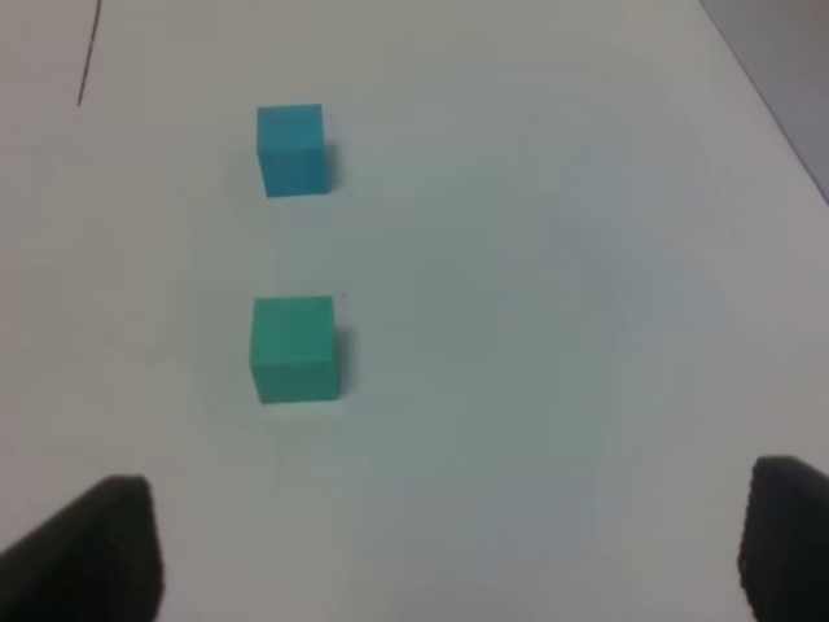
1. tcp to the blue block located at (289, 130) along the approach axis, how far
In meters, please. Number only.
0.391
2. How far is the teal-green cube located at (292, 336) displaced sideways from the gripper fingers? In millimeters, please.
left by 56
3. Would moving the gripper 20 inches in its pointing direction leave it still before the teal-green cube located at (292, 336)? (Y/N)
N
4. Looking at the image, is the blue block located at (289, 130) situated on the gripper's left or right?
left
